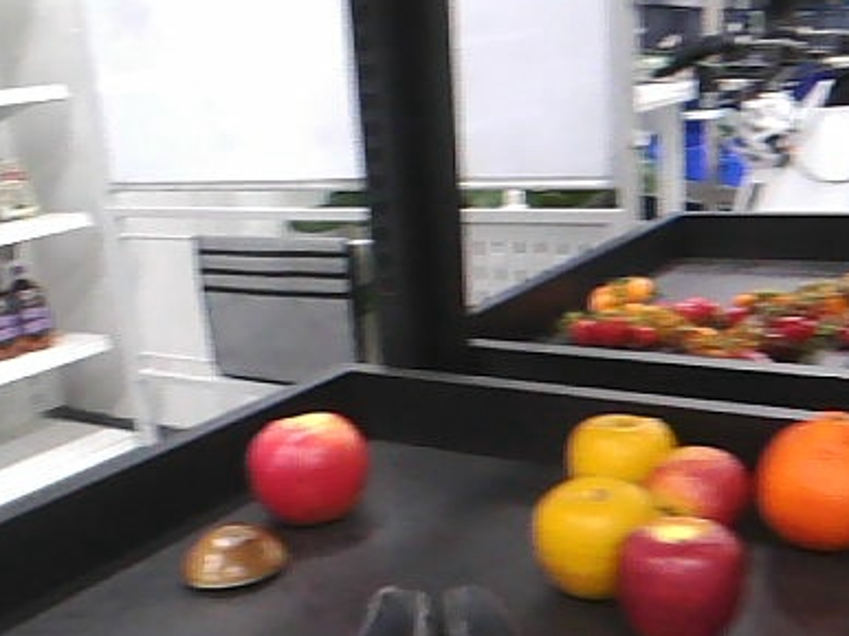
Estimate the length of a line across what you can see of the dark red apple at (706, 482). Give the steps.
Physical size ≈ 6.7 cm
Opposite edges: (654, 472), (749, 492)
Apparent size = √((749 - 654)² + (492 - 472)²) = 97 px
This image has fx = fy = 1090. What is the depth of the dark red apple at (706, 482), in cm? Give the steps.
Distance = focal length · physical size / apparent size = 1090 · 6.7 / 97 = 75.3 cm
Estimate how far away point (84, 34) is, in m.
2.19
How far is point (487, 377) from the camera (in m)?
1.09
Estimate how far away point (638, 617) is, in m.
0.65
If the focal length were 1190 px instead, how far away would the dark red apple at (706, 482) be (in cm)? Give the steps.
Distance = focal length · physical size / apparent size = 1190 · 6.7 / 97 = 82.2 cm
